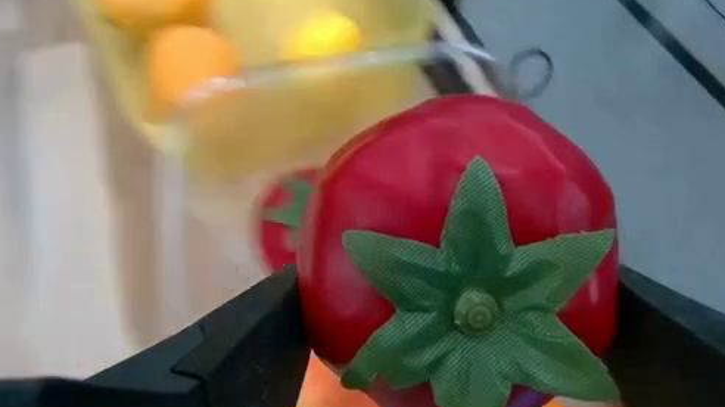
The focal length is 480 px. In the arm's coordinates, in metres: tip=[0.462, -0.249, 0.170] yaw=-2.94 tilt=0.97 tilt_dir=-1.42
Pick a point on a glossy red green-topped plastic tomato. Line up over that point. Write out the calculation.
Glossy red green-topped plastic tomato: at (456, 277)
Going straight down, the gripper lands at: (452, 284)
Gap right in the image ~ -0.006 m
Gap up in the image ~ -0.013 m
Image right, in the arm's axes = (cos(yaw), sin(yaw)) = (cos(-2.94), sin(-2.94)) = (-0.980, -0.200)
Image up, in the arm's axes = (-sin(yaw), cos(yaw)) = (0.200, -0.980)
Move = gap right * image right + gap up * image up = -0.006 * (-0.980, -0.200) + (-0.013) * (0.200, -0.980) = (0.003, 0.014) m
Goal = tip + move = (0.462, -0.249) + (0.003, 0.014) = (0.465, -0.235) m
Distance to move = sqrt(0.003**2 + 0.014**2) = 0.014 m
Lined up to begin with (within 0.02 m)? 0.014 < 0.02, so yes
